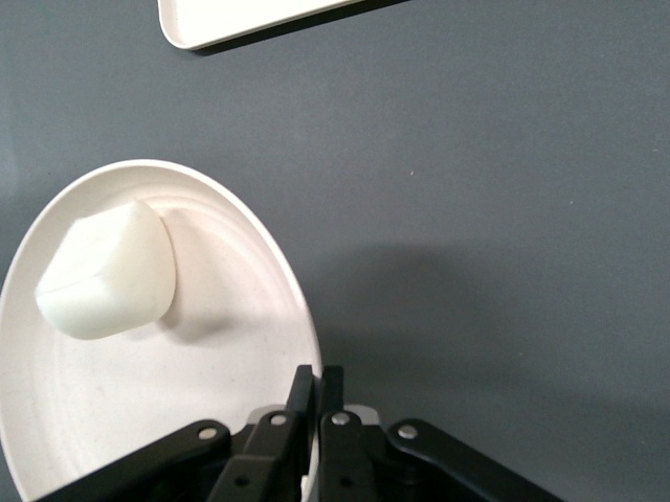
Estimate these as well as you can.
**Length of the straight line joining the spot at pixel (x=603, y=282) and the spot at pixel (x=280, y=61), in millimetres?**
roughly 293 millimetres

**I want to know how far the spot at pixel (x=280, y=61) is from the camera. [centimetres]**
I'd estimate 33.4 centimetres.

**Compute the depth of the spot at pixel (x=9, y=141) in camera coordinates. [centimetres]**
About 47.5 centimetres from the camera.

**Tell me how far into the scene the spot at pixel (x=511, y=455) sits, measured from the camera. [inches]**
Around 11.4 inches.

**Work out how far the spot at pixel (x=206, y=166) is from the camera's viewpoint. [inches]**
About 14.6 inches from the camera.

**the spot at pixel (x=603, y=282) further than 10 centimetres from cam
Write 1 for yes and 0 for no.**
1

